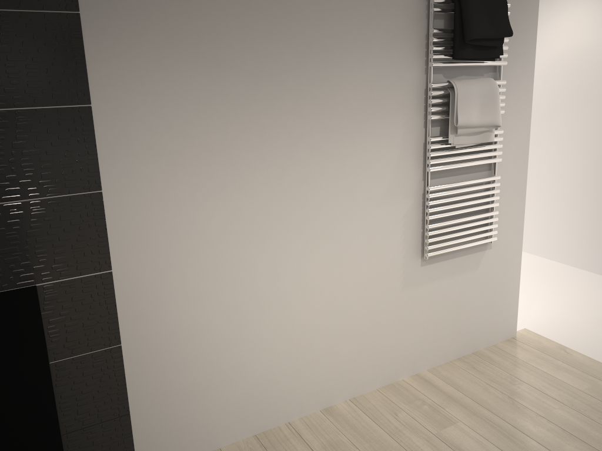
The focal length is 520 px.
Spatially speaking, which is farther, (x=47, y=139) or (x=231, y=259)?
(x=231, y=259)

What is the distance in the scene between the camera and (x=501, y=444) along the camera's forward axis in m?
2.11

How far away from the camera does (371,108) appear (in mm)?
2198

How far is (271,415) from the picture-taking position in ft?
7.37

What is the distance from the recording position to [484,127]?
2415 mm

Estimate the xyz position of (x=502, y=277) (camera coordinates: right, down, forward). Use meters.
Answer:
(1.09, 0.38, 2.83)

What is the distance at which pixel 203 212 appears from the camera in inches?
75.4

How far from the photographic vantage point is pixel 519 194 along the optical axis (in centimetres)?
277

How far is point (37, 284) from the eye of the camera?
1.69 meters

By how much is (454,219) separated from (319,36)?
1.10 metres

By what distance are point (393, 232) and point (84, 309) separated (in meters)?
1.33

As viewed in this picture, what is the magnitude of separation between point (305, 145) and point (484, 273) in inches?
51.4

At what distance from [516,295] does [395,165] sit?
1200 mm

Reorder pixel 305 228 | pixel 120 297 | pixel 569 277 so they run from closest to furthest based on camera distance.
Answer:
pixel 120 297
pixel 305 228
pixel 569 277

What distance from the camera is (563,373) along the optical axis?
2.59m

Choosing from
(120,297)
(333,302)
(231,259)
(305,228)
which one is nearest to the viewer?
(120,297)

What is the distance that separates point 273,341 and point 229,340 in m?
0.20

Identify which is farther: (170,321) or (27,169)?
(170,321)

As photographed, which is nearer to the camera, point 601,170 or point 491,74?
point 491,74

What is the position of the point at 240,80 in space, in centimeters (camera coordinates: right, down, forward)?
(-22, -46, 189)

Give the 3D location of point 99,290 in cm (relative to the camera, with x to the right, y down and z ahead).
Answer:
(-69, 28, 178)

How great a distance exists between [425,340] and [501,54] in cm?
142

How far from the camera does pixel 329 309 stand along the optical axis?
7.51 ft
